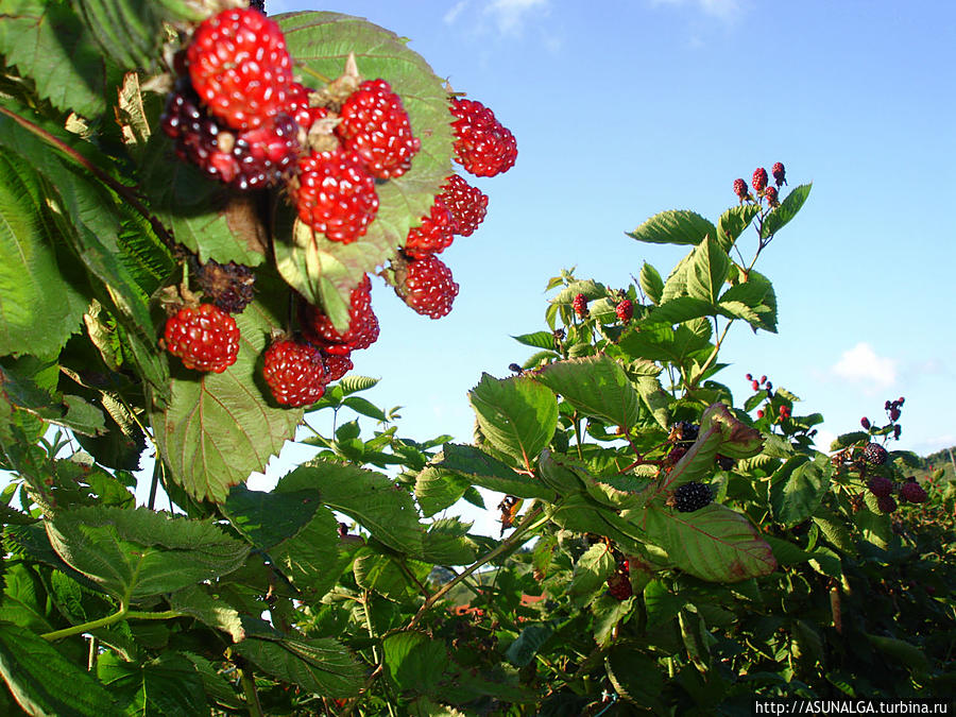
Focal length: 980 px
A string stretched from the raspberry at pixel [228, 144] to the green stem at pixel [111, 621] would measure 19.4 centimetres.
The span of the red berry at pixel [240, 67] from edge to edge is 1.9 centimetres.
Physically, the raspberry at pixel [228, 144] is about 2.7 centimetres in length.
